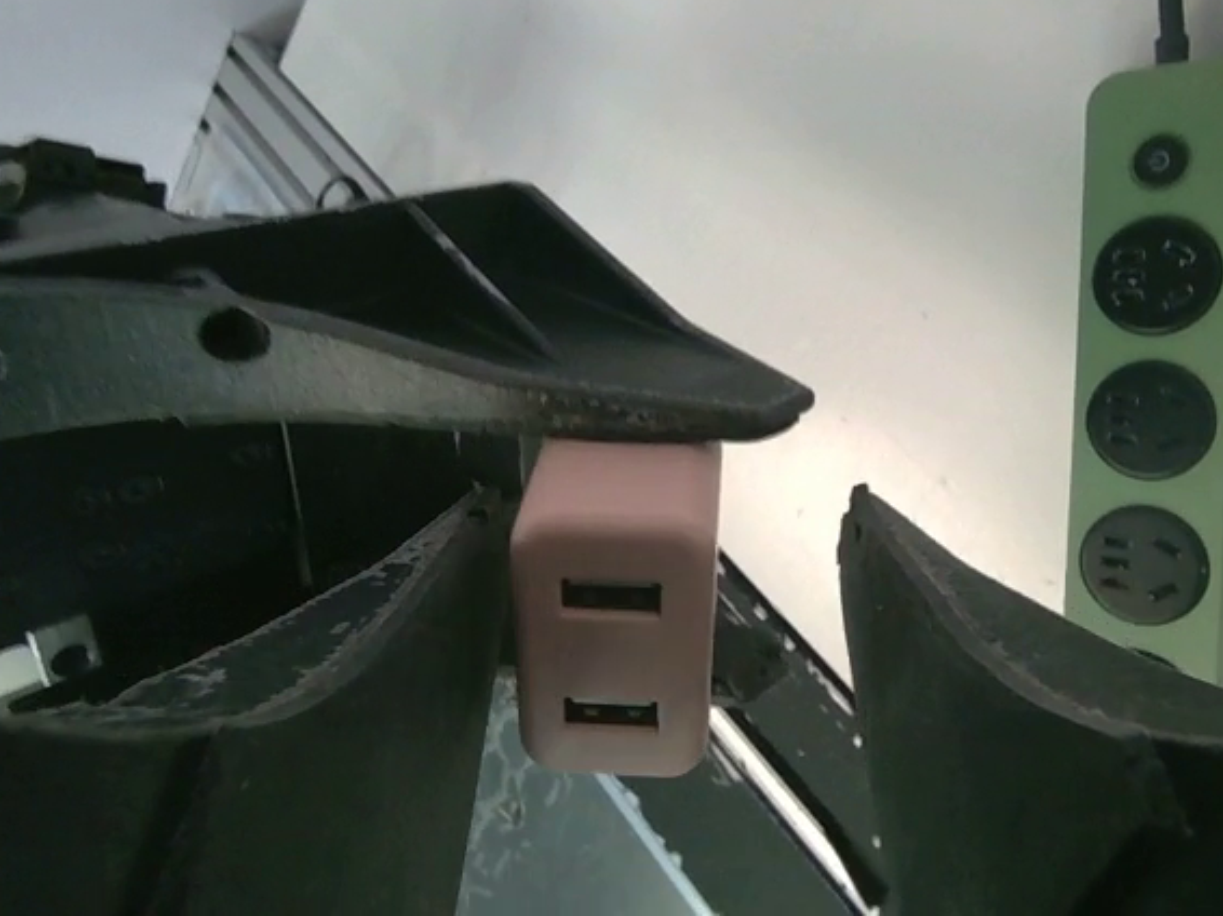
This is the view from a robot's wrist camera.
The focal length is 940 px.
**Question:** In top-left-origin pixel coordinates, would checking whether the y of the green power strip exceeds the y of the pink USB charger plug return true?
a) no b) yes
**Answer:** a

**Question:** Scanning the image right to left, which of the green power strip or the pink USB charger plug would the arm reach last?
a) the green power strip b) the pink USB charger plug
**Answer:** b

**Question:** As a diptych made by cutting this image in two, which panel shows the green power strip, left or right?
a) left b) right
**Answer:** b

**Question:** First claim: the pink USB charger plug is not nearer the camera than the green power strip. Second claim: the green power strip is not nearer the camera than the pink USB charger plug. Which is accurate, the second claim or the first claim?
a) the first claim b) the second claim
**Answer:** b

